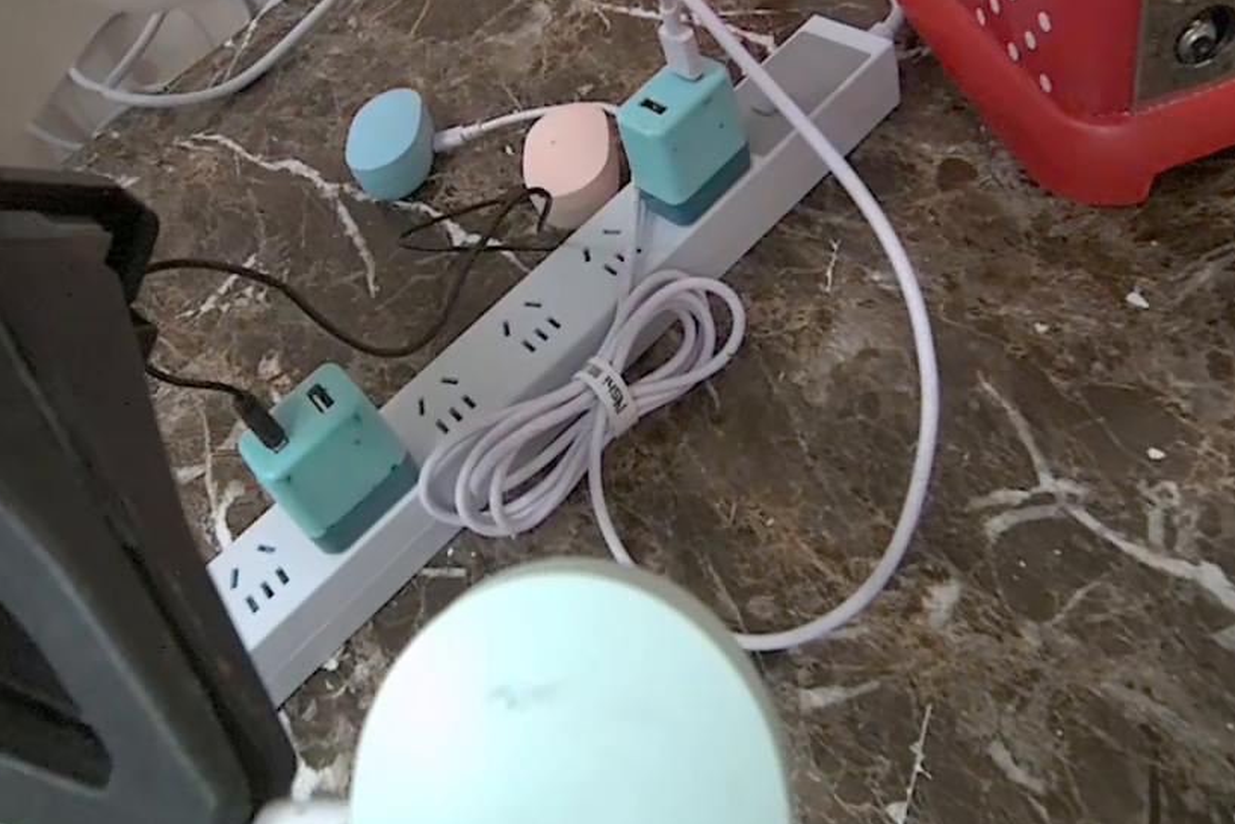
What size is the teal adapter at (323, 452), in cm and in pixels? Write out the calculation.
Real span ~ 4.9 cm
Opposite edges: (279, 401), (378, 515)
Span in pixels = sqrt((378 - 279)**2 + (515 - 401)**2) = 151 px
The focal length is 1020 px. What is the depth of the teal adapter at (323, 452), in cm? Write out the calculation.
Depth = focal length * real span / span in pixels = 1020 * 4.9 / 151 = 33.1 cm
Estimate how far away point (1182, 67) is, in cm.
32.5
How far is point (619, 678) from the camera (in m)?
0.089
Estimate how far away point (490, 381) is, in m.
0.369
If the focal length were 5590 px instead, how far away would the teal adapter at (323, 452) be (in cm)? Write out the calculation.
Depth = focal length * real span / span in pixels = 5590 * 4.9 / 151 = 181.4 cm
